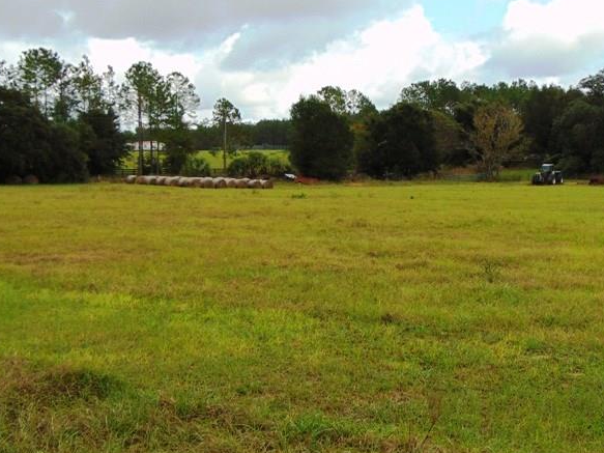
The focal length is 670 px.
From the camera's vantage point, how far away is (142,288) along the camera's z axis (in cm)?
832

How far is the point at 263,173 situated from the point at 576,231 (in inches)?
1824

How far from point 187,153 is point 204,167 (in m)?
4.37

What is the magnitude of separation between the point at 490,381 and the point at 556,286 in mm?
3924

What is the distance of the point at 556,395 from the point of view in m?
4.52

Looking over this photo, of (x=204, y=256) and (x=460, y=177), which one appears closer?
(x=204, y=256)

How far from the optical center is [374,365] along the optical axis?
5.23 metres

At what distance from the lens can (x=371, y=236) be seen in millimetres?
13225

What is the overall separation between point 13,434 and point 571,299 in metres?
6.00

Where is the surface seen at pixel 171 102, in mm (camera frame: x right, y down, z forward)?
(-12501, -11976, 65107)

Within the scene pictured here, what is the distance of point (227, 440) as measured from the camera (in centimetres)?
379

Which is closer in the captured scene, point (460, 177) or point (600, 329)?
point (600, 329)

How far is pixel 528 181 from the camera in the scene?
205 feet

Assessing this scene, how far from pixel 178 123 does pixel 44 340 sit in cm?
6040

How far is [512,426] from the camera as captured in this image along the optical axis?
3.96 metres

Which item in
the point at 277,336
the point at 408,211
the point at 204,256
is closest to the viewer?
the point at 277,336

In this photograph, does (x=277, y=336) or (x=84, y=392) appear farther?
(x=277, y=336)

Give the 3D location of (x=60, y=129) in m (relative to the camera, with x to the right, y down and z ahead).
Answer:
(-19.23, -7.78, 54.47)

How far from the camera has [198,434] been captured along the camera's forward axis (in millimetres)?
3892

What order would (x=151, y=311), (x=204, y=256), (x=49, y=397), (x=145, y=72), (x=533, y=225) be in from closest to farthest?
(x=49, y=397)
(x=151, y=311)
(x=204, y=256)
(x=533, y=225)
(x=145, y=72)

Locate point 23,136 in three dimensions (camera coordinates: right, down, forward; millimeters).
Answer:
(-20615, -6686, 50720)

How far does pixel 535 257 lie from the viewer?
10447 mm

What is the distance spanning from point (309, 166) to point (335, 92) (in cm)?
2337
